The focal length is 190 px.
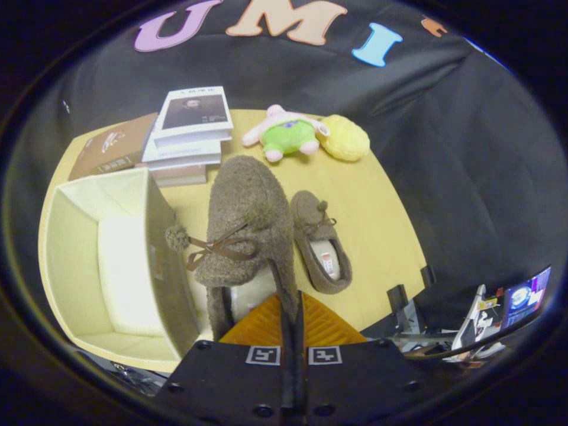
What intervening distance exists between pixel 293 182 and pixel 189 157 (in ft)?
0.856

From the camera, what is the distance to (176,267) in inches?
10.71

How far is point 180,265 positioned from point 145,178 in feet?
0.620

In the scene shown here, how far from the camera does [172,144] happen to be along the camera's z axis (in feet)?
1.121

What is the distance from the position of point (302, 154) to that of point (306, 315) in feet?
1.737

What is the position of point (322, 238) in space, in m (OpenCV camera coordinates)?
(0.068, 0.051, 0.335)

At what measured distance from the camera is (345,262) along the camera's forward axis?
326 mm

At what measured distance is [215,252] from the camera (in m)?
0.116

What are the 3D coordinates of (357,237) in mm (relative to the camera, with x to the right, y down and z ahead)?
(180, 69, 452)

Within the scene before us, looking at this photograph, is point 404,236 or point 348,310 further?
point 404,236

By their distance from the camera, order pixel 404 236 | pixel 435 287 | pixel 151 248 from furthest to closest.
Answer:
pixel 435 287, pixel 404 236, pixel 151 248

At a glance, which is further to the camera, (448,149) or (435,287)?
(435,287)

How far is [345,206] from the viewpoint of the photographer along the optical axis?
0.499m

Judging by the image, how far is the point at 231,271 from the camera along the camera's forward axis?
0.360ft

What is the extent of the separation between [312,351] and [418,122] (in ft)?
4.020

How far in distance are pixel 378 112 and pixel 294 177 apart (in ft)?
2.514

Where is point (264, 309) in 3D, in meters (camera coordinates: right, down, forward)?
(-0.013, 0.071, 0.110)

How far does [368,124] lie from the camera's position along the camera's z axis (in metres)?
0.905

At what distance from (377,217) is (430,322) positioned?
141.7 cm

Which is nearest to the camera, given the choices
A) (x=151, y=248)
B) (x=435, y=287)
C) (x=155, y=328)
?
(x=151, y=248)

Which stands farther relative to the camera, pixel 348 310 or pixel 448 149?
pixel 448 149

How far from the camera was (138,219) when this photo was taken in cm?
30.7

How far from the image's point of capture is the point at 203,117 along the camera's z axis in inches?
14.29
